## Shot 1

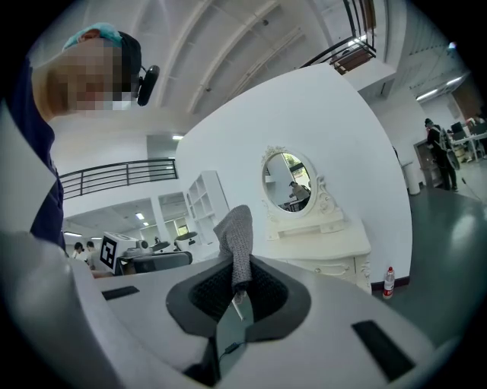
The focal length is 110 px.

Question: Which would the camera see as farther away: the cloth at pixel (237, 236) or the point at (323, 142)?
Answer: The point at (323, 142).

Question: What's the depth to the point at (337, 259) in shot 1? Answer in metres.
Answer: 0.43 m.

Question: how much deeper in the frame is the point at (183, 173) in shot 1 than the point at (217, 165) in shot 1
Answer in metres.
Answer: 0.97 m.

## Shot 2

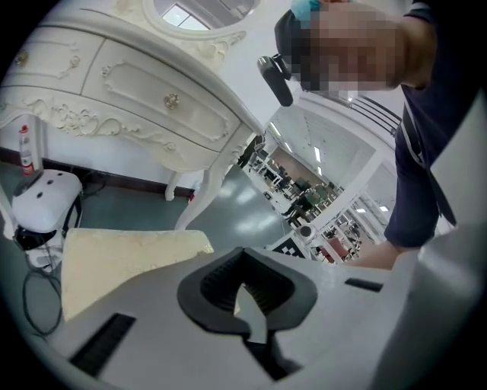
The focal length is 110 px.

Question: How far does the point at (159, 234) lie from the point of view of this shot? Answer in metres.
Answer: 0.22 m.

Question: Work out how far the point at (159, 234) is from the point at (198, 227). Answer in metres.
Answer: 0.66 m.

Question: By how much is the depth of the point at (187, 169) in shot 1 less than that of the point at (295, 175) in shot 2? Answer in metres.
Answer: 3.19 m.

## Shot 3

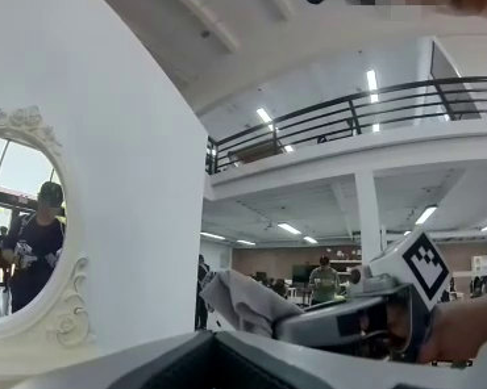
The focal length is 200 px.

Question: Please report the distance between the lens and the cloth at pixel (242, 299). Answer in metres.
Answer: 0.16 m.

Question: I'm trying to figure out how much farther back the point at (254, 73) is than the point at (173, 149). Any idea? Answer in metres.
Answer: 2.62 m.

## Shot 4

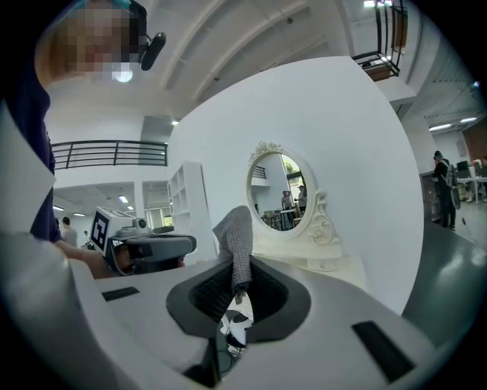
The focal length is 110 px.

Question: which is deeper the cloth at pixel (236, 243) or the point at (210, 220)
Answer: The point at (210, 220).

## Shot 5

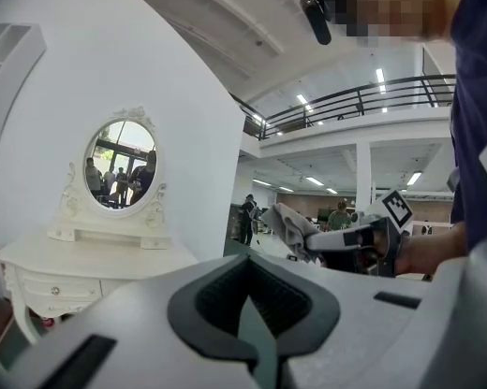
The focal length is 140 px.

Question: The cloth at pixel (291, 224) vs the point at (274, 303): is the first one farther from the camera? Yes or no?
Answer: Yes.

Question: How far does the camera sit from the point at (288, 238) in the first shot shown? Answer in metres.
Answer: 0.91 m.

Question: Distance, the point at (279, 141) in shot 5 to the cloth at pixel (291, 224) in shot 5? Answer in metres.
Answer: 3.28 m.

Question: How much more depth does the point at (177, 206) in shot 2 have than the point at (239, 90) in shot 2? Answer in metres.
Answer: 0.28 m.

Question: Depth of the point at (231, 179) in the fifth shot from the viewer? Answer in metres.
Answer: 1.27 m.

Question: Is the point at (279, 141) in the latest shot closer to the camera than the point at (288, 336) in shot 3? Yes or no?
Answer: No.

